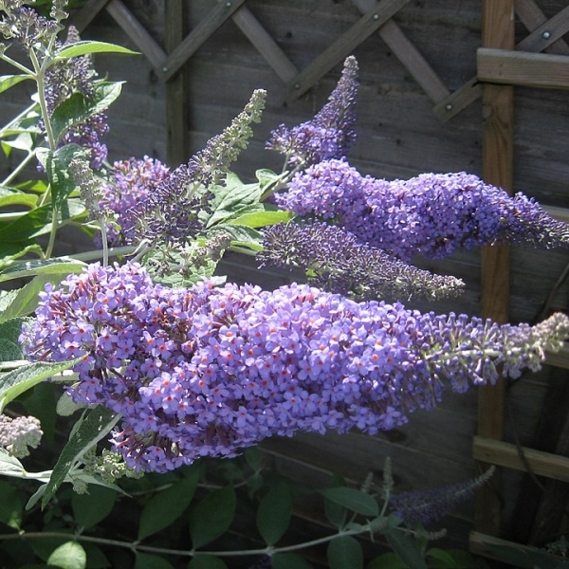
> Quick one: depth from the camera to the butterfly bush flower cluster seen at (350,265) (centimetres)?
61.5
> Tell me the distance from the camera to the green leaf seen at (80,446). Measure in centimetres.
57.5
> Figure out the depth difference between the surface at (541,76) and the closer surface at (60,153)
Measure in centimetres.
19.7
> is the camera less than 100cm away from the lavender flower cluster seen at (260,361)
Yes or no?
Yes
